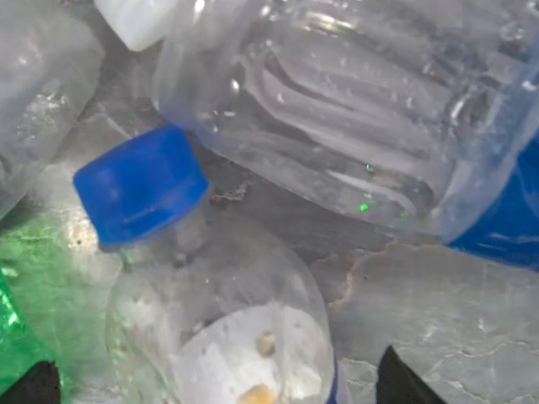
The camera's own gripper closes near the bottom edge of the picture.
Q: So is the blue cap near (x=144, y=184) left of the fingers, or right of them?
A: left
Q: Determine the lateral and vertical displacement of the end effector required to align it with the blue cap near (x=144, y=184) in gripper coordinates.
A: left by 16 mm and up by 46 mm
